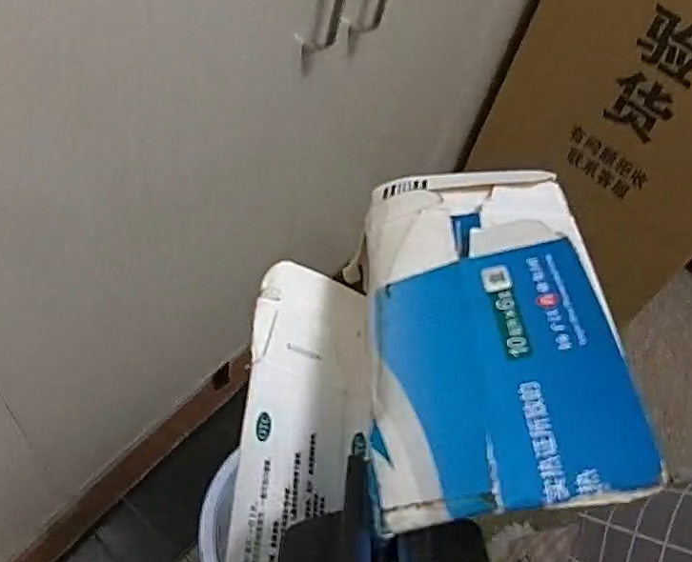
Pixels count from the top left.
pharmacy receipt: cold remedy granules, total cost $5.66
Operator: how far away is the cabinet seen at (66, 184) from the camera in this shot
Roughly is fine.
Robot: 14 in
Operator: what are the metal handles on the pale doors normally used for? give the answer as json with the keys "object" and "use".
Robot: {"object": "handle", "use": "pulling a door open or closed"}
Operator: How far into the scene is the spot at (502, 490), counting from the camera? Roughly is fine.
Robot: 3 in
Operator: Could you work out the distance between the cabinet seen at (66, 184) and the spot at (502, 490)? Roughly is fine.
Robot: 14 in
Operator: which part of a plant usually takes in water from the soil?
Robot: the roots
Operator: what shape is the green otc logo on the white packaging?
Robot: an oval
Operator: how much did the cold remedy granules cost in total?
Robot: the granules cost $5.66 in total.
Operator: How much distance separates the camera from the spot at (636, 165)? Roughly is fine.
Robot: 34 in
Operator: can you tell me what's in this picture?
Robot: a worn, opened blue and white medicine box is held up in front of a pale cabinet, with a brown cardboard carton with chinese writing behind it.
